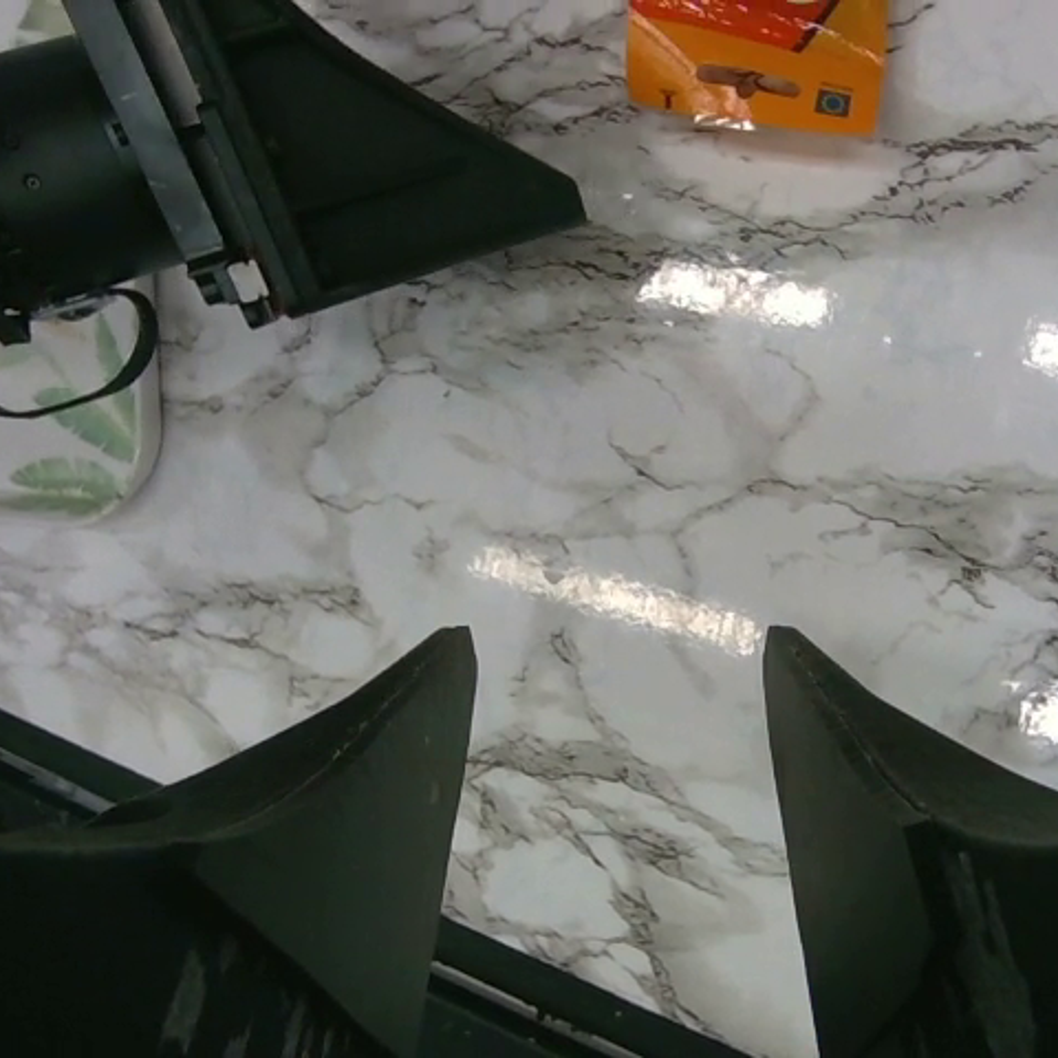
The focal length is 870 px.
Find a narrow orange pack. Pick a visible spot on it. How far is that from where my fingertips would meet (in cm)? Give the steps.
Where the fingertips would meet: pixel (616, 648), depth ≈ 14.9 cm
Narrow orange pack: pixel (794, 65), depth ≈ 23.8 cm
Ahead = object depth − fingertip depth = 23.8 − 14.9 = 8.9 cm
Right of the fingertips ≈ 4.6 cm
Down from the fingertips ≈ -15.0 cm
Straight-line distance = √(ahead² + right² + down²) = √(8.9² + 4.6² + (-15.0)²) = 18.0 cm
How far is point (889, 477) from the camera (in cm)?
26.3
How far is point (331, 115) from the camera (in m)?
0.210
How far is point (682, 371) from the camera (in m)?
0.279
